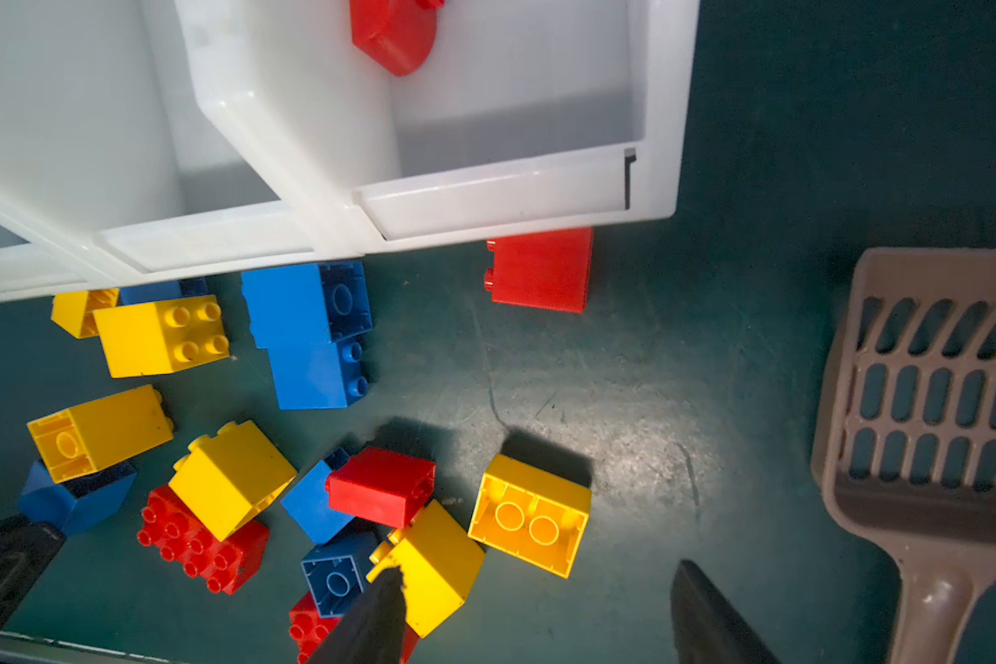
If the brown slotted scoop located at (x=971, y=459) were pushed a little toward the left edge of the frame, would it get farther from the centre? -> no
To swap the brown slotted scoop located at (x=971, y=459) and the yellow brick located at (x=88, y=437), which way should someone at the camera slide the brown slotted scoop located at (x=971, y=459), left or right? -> left
